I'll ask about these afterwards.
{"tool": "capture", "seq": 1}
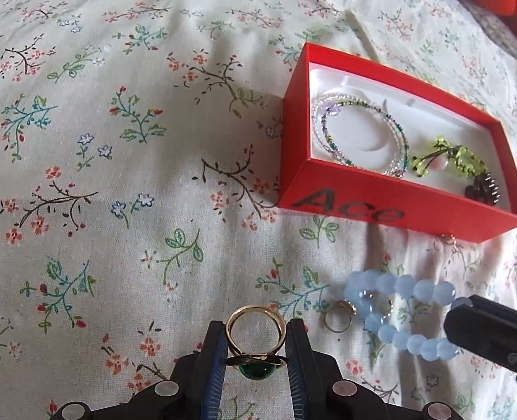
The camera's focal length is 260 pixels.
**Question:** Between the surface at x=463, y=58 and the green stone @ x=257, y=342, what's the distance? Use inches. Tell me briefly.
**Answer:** Close to 19.6 inches.

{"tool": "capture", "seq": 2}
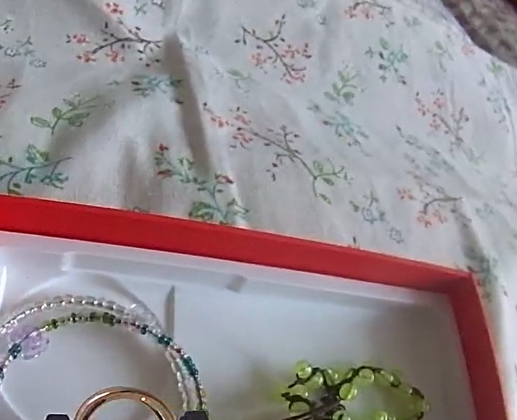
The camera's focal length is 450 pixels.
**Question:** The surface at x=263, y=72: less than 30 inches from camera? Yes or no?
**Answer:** yes

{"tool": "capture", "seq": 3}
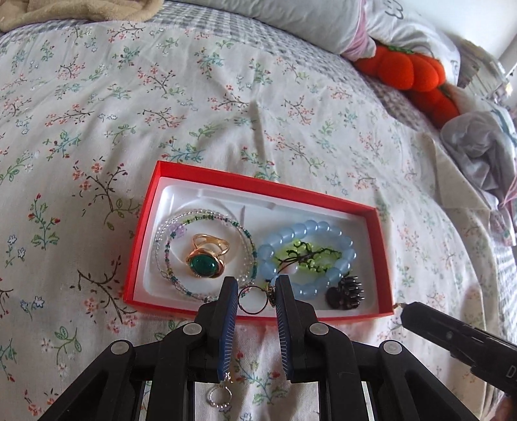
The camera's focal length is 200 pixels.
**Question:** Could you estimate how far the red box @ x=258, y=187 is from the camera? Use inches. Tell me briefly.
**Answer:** Roughly 6.7 inches.

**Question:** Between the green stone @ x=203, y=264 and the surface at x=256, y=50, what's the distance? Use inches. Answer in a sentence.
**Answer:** They're about 14.3 inches apart.

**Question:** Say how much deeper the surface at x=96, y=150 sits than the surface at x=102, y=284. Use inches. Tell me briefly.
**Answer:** 1.7 inches behind.

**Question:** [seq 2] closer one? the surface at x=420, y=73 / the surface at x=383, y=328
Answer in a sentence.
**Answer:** It looks like the surface at x=383, y=328 is nearer.

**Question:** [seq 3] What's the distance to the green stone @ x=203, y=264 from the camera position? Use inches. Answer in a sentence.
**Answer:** It's 5.2 inches away.

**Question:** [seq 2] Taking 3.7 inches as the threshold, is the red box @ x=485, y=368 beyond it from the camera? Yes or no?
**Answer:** yes

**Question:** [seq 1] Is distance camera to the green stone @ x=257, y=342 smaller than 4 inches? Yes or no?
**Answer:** no

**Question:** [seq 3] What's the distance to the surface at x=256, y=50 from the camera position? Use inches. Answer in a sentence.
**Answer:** The surface at x=256, y=50 sits about 12.8 inches away.

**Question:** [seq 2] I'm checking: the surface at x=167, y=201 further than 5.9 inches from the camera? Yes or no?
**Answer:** yes

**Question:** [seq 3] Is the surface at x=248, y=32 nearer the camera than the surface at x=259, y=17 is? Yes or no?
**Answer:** yes

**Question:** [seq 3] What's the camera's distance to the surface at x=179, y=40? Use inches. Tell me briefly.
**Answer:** About 11.1 inches from the camera.

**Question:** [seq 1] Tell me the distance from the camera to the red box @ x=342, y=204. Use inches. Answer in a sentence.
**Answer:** It's 7.0 inches away.

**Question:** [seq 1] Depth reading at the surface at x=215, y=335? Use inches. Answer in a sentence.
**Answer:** Its depth is about 4.1 inches.

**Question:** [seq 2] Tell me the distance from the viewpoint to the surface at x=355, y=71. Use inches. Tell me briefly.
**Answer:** Roughly 15.7 inches from the viewpoint.

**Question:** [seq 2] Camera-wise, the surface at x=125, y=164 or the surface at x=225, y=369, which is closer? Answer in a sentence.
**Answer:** I'd say the surface at x=225, y=369.

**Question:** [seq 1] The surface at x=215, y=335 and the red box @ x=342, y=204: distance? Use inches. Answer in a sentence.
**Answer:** The distance is about 4.3 inches.

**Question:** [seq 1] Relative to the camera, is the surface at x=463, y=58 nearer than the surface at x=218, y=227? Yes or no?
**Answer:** no

